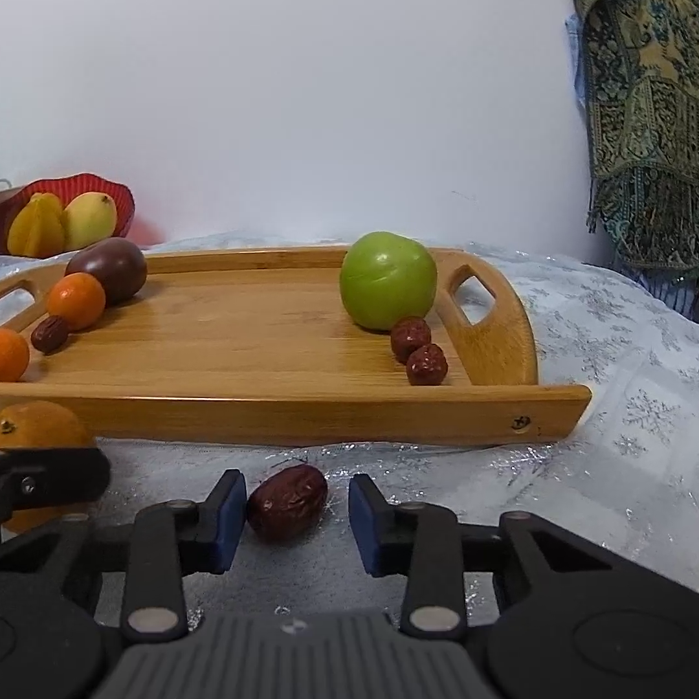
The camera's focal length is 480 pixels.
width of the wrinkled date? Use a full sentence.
The physical width of the wrinkled date comes out to 0.031 m.
